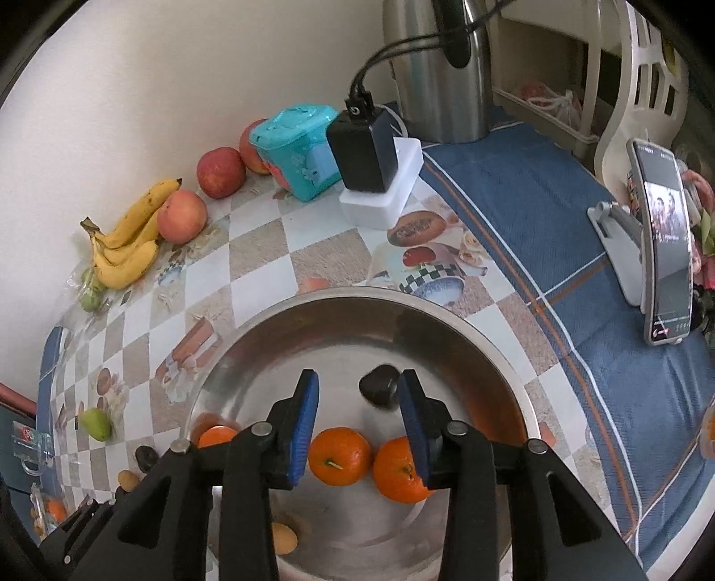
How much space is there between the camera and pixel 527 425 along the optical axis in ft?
0.369

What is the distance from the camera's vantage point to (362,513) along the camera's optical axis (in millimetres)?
138

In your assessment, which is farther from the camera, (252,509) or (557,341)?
(557,341)

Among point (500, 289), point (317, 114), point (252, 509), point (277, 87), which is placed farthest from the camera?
point (277, 87)

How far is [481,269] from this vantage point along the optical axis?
19.4cm

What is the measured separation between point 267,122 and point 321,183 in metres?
0.092

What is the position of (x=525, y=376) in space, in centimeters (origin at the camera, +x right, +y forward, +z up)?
(11.0, 15.0, -4.5)

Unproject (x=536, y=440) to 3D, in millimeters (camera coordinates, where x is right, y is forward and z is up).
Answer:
(58, 67, -43)

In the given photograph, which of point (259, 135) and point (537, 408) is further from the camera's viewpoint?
point (259, 135)

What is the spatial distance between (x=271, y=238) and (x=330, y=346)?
139mm

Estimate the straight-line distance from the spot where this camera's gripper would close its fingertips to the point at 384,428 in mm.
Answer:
55

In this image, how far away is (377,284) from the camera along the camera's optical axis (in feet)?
0.688

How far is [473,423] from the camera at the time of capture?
0.144 m

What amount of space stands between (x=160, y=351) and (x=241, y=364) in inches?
5.40

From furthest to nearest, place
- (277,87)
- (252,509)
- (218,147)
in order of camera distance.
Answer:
1. (218,147)
2. (277,87)
3. (252,509)

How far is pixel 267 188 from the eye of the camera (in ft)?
1.032

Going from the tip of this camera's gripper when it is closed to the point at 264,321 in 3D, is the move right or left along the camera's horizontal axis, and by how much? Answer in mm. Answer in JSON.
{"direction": "left", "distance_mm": 64}

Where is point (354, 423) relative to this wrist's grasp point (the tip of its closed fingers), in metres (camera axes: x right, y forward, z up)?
(-0.003, 0.038, -0.039)

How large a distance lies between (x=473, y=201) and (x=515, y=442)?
205mm

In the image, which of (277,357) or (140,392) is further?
(140,392)

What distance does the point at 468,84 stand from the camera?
0.216 m

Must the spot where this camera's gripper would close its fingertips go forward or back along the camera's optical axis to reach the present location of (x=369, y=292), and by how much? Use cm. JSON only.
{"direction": "forward", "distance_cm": 4.3}

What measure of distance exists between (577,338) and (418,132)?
288 millimetres

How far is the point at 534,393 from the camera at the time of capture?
14.4cm

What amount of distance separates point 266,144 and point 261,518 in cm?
26.8

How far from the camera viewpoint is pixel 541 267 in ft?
0.594

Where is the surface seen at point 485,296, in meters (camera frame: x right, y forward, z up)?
(0.093, 0.183, 0.008)
